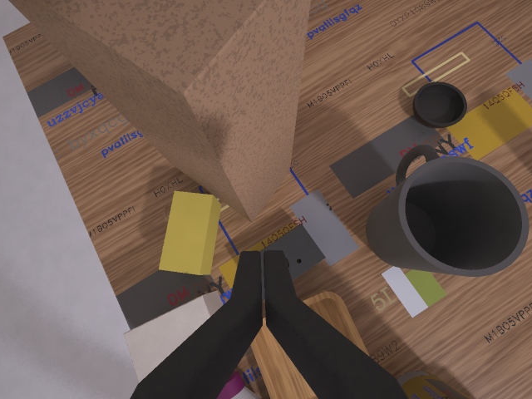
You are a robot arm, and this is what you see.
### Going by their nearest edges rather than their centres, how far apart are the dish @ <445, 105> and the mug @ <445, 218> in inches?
3

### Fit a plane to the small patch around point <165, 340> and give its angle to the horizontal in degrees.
0

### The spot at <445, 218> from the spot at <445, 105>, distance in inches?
6

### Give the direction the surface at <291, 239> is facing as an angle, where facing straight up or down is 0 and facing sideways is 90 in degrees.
0

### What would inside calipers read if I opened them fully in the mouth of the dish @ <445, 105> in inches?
2

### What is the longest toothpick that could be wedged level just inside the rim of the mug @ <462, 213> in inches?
3

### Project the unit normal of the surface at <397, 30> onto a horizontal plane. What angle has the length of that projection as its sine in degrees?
0

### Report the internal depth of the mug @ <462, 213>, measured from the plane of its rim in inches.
4

